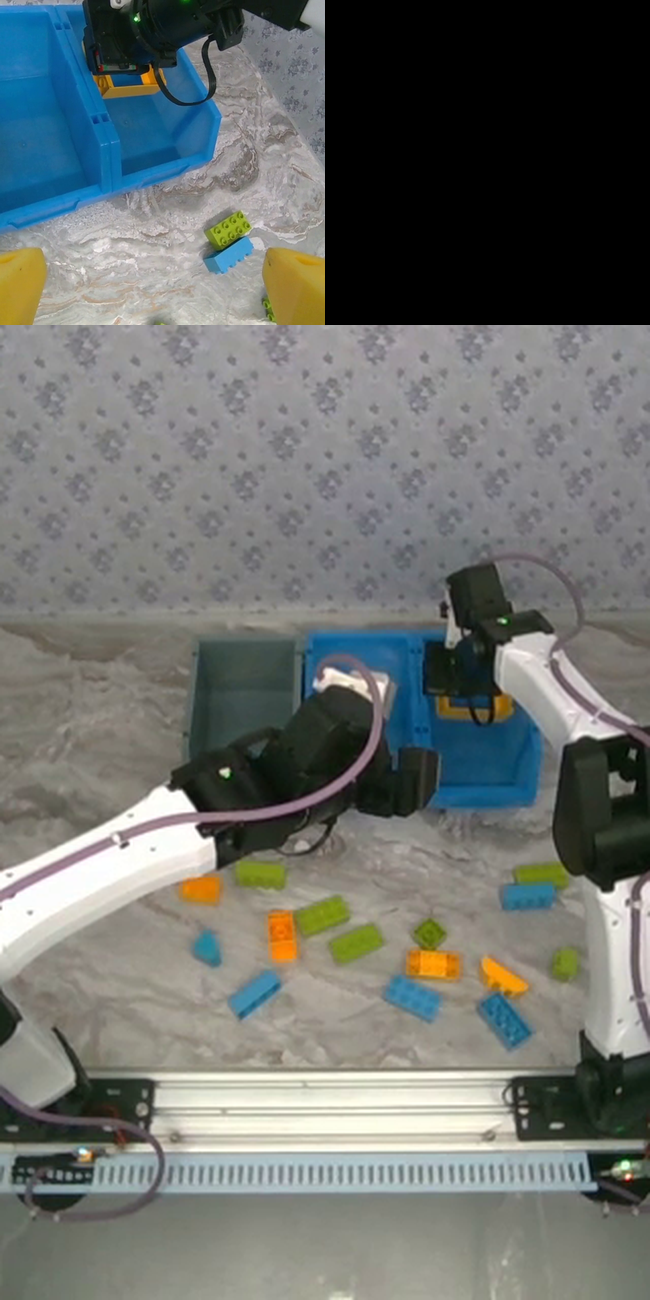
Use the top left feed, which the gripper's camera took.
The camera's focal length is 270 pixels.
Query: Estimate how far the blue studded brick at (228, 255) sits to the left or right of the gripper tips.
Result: Close to 10.0cm right.
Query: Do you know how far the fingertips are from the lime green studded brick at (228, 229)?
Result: Around 31.1cm, I'd say.
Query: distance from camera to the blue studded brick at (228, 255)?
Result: Maybe 34.9cm.
